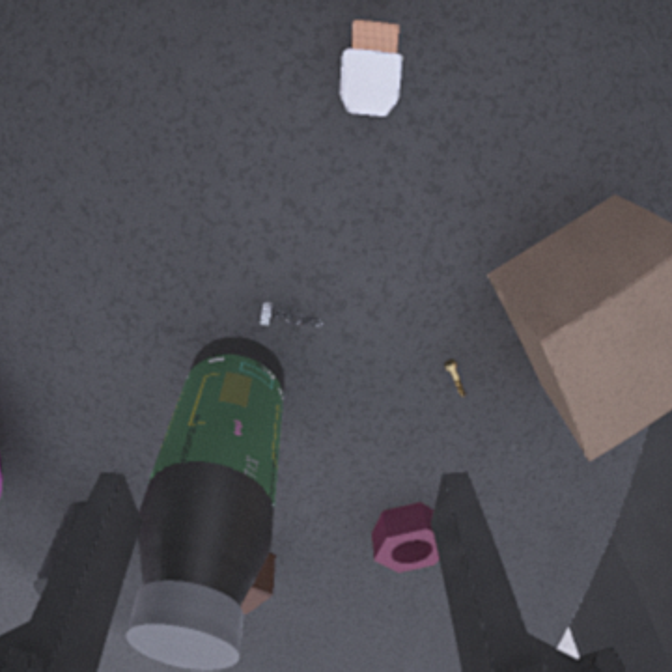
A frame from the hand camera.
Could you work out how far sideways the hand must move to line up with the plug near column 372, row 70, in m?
0.027 m right
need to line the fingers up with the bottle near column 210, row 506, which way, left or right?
left
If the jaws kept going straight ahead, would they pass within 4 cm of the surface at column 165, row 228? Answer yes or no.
no
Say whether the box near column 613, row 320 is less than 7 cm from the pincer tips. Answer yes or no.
no
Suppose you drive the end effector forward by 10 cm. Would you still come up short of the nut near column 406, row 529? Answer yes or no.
no
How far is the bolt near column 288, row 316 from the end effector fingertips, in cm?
about 9.3 cm
